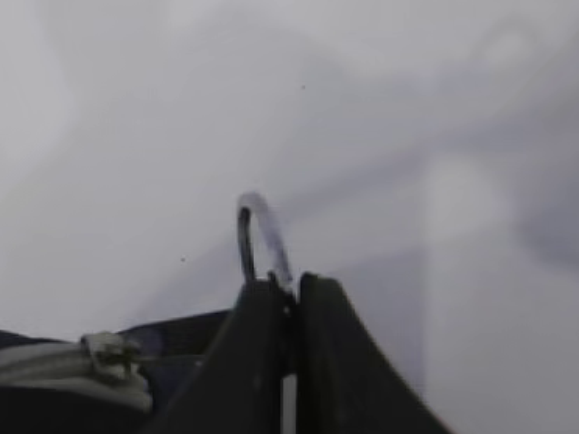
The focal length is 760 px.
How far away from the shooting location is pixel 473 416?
0.215m

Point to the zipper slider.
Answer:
[114,357]

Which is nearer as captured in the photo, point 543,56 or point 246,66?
point 543,56

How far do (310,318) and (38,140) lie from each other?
0.316 metres

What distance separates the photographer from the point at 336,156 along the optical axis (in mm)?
276

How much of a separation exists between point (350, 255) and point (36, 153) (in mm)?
198

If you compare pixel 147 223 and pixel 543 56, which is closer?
pixel 543 56

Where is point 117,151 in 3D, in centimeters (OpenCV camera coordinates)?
(-7.8, -3.0, 34.8)

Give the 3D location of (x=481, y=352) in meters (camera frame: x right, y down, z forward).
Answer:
(0.055, 0.038, 0.221)

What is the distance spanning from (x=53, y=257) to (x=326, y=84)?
0.147 m

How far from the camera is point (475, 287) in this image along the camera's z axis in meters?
0.228

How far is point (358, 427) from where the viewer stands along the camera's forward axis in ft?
0.258

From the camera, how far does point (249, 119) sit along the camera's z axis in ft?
1.014

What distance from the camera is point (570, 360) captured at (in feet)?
0.678

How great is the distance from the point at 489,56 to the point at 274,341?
187 mm

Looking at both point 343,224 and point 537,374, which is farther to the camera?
point 343,224

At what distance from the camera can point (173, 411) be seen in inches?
3.23

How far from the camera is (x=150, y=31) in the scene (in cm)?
36.7
